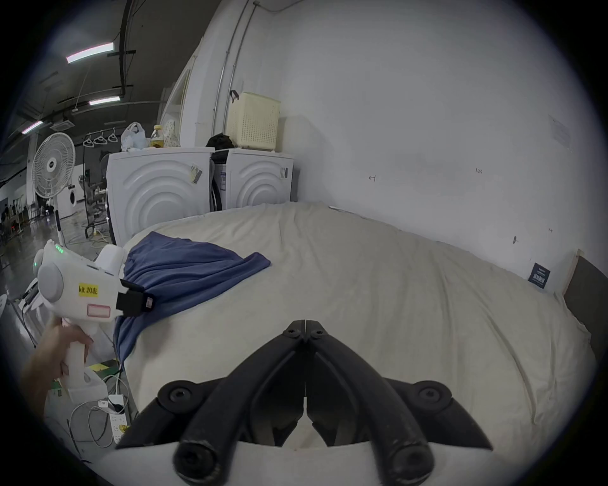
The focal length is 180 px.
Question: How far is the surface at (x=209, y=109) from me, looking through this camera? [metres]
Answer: 1.318 metres

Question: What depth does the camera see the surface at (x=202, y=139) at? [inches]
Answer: 55.7 inches

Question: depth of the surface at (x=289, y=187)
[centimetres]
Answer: 136.1 centimetres

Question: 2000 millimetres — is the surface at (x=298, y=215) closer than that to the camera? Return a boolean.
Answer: true

